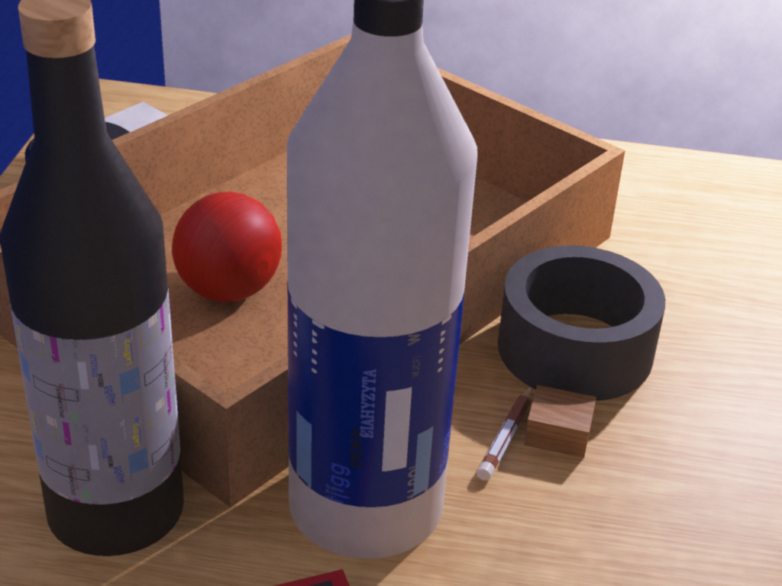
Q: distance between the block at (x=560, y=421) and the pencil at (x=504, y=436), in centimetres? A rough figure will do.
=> About 3 cm.
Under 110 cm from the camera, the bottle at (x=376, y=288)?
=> Yes.
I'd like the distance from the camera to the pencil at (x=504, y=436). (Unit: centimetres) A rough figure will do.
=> About 77 cm.
